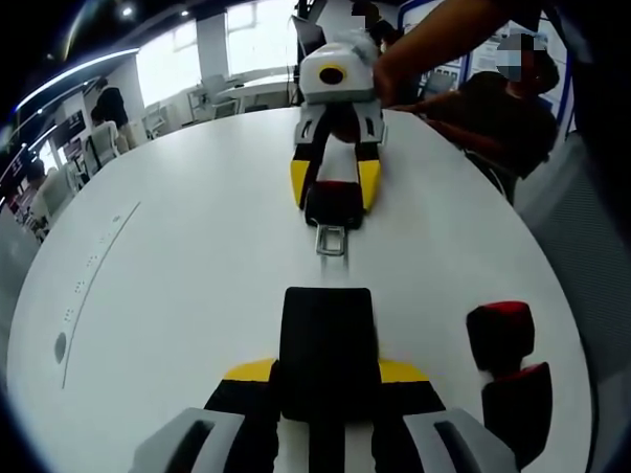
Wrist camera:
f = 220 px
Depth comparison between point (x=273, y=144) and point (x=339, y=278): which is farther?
point (x=273, y=144)
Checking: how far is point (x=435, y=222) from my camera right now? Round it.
about 20 centimeters
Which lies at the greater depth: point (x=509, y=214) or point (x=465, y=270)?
point (x=509, y=214)
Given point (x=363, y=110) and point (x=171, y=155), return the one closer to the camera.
point (x=363, y=110)
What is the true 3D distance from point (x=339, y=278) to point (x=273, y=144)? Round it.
about 28 centimeters
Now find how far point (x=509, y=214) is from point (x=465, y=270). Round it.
about 16 centimeters
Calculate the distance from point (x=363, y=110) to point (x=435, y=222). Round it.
about 14 centimeters
